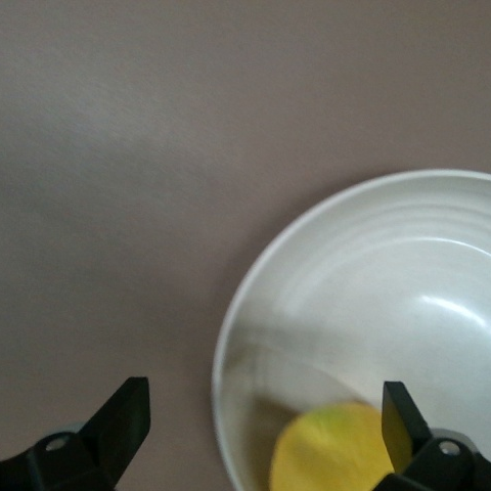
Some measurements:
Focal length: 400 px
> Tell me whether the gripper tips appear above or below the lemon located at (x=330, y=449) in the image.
Above.
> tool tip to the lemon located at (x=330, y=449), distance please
~33 millimeters.
